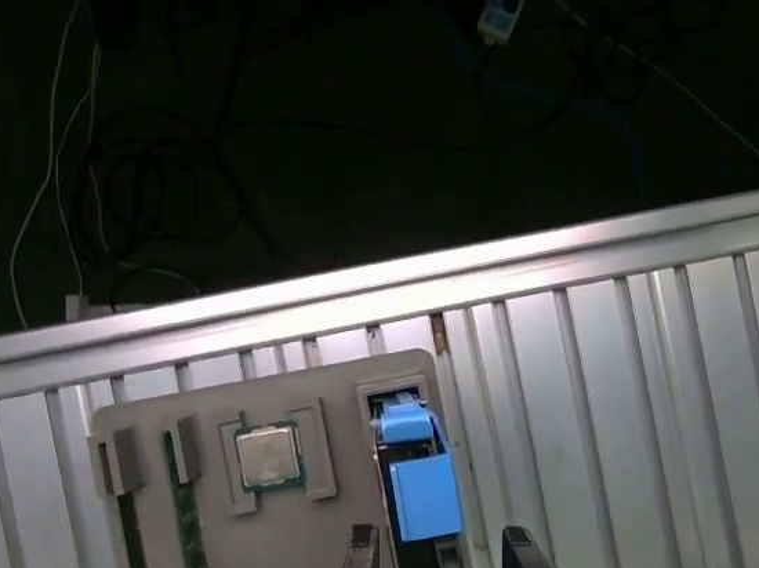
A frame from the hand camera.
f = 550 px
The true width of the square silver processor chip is 1.3 inches.
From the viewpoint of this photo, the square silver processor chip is 12.4 inches away.
